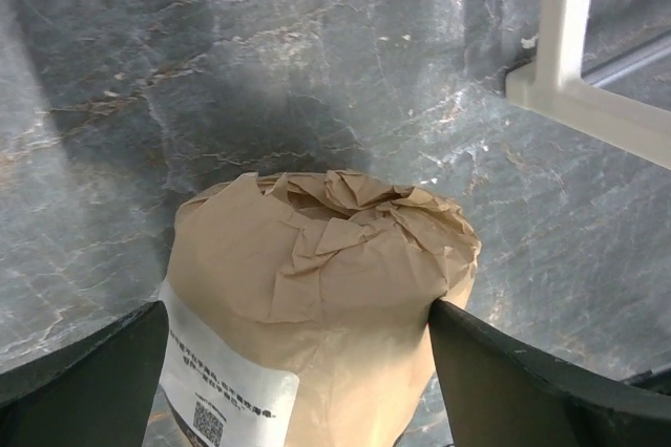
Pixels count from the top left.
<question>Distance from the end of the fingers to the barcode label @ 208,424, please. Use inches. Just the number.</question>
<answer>1.9</answer>
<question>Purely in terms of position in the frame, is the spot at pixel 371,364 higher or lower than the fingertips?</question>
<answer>lower</answer>
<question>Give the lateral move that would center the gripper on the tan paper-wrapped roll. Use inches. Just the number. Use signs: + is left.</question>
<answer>-0.2</answer>
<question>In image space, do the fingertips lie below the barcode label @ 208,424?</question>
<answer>no</answer>
